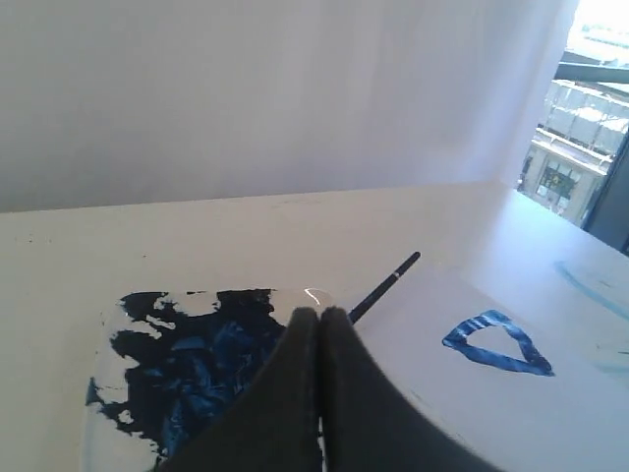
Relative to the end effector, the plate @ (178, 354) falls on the left.
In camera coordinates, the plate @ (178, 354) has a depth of 43.7 cm.
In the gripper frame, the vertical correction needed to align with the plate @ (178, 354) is 20.0 cm down.
